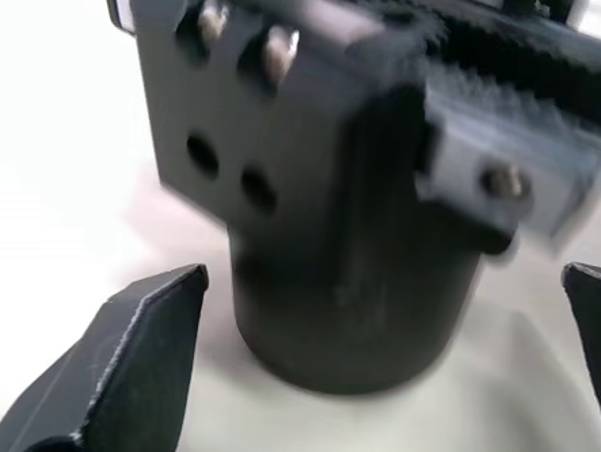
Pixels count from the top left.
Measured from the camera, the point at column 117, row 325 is 7.2 cm away.
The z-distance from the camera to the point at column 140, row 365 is 7.0 cm.
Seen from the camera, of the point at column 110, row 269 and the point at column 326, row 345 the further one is the point at column 110, row 269.
